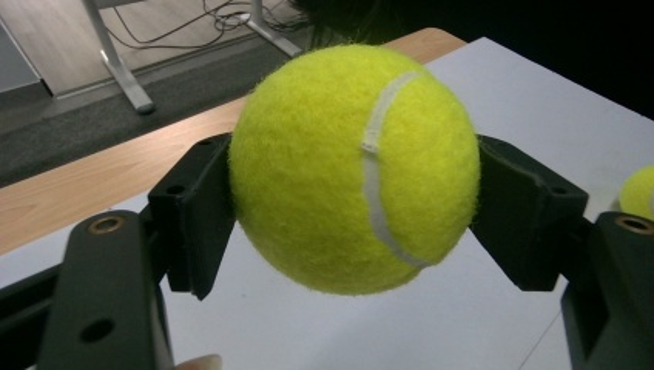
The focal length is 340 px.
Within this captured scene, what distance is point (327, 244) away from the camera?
0.08 metres

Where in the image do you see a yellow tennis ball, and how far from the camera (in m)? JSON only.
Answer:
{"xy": [355, 171], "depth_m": 0.074}

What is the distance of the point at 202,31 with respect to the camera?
6.175 ft

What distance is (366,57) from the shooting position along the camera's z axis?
8.3cm

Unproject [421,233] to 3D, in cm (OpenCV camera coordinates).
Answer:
(2.3, 1.1, 8.0)

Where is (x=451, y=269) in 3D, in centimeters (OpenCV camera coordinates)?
(10.4, 7.0, 27.9)

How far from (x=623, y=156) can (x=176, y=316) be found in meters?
0.50

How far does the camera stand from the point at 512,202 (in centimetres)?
8.5

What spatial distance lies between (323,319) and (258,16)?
1947 millimetres

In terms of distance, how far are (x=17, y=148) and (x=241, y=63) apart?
3.187ft

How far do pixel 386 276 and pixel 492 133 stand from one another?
0.37 m

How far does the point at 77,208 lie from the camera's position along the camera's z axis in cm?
31.3

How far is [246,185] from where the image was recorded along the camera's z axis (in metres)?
0.09

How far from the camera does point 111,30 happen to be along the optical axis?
1.78 m

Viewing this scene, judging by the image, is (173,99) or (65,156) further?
(173,99)

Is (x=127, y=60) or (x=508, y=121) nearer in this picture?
(x=508, y=121)

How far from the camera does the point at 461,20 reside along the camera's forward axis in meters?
1.15

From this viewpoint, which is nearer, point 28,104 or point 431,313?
point 431,313
